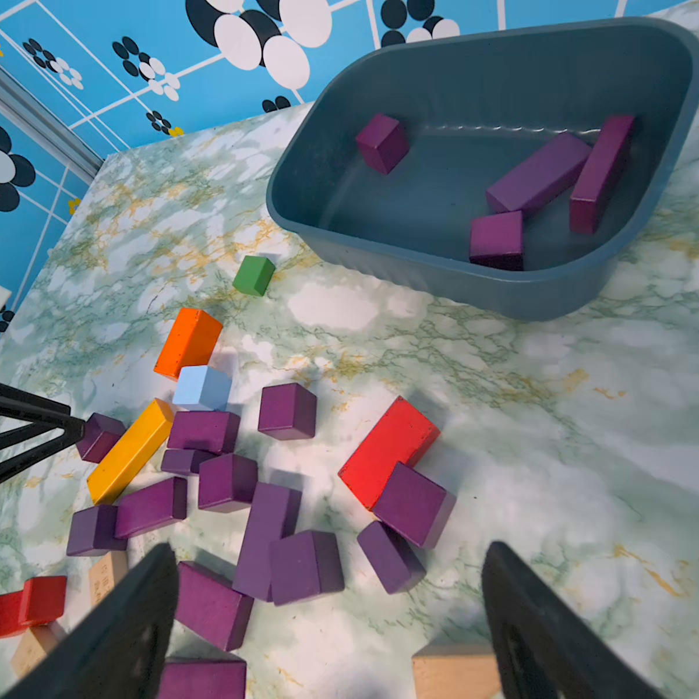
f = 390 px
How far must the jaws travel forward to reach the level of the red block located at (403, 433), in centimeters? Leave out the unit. 12.2
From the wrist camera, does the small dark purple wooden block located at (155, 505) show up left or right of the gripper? left
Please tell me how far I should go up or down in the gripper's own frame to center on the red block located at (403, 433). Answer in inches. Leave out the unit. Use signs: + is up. -2.4
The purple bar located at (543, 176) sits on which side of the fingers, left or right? right
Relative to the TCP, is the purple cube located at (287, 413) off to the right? Nope
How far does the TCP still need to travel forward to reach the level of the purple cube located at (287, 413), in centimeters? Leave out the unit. 14.6
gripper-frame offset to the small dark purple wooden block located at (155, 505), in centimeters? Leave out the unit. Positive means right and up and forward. -12.4, -14.6, 14.7
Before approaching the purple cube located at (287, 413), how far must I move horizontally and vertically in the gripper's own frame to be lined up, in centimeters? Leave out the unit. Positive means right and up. -2.2, -6.5
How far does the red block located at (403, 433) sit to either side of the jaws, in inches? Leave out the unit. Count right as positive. 1.9
